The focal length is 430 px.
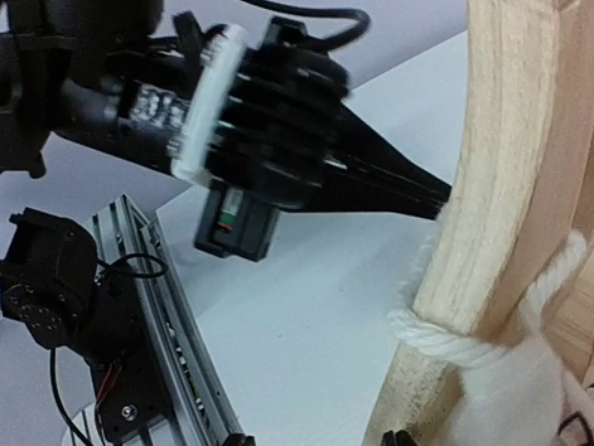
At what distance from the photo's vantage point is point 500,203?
70 millimetres

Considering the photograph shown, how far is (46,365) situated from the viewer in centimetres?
40.7

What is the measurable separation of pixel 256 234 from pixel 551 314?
0.145 m

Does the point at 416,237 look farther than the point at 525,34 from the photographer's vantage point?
Yes

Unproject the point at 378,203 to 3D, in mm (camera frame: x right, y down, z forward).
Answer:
(33, -8, 173)

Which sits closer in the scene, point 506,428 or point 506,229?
point 506,229

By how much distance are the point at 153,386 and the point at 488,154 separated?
34.6 cm

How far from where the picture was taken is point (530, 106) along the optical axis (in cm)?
5.9

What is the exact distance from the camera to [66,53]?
17.8 centimetres

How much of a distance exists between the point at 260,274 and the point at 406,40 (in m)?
0.390

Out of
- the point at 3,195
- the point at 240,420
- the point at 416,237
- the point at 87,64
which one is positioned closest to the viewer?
the point at 87,64

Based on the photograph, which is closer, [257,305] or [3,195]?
[257,305]

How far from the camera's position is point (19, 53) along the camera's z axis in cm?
16.1

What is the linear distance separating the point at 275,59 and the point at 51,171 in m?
0.414

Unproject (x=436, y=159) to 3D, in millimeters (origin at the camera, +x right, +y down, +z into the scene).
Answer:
(141, -65, 420)

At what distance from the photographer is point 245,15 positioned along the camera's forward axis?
0.446 meters

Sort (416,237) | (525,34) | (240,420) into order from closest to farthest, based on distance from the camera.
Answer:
1. (525,34)
2. (240,420)
3. (416,237)

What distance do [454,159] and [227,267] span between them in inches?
9.81

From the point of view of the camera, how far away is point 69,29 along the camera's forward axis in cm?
15.4

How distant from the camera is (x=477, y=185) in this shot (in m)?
0.072

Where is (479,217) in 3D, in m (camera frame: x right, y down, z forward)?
(0.033, -0.001, 0.074)

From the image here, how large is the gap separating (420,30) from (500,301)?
57.4cm

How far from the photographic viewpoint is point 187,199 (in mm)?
513
